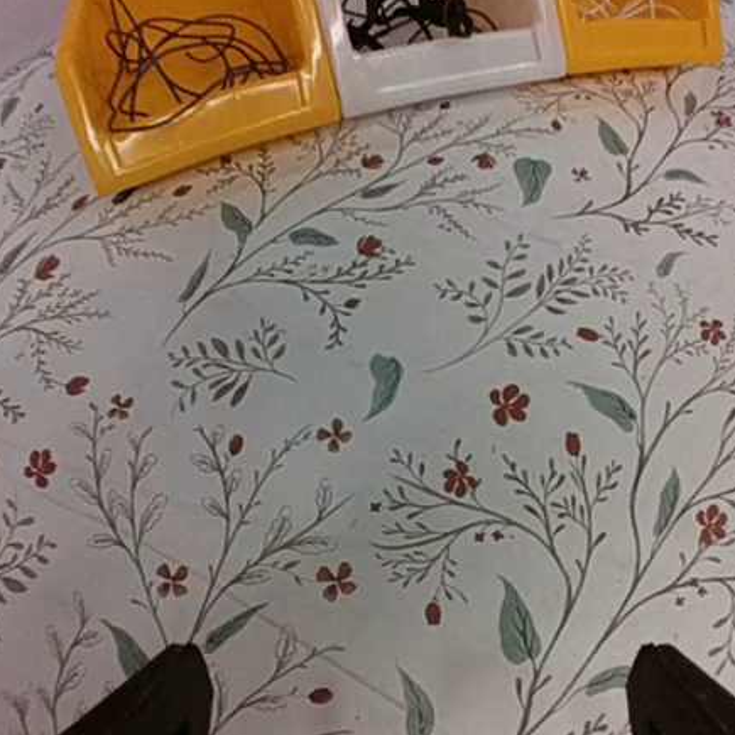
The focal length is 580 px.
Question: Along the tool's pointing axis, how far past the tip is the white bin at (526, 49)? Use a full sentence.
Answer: Along the gripper's pointing direction, the white bin at (526, 49) lies ahead of the fingertips by 242 mm.

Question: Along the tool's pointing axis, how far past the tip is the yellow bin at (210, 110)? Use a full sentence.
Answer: Along the gripper's pointing direction, the yellow bin at (210, 110) lies ahead of the fingertips by 195 mm.

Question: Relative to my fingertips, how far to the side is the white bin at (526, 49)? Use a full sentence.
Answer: Measured left/right from the fingertips, the white bin at (526, 49) sits 54 mm to the right.

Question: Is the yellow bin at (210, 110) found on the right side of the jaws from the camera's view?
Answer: no

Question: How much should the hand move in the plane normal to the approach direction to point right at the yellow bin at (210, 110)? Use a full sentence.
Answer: The gripper should go 94 mm to the left and 102 mm up.

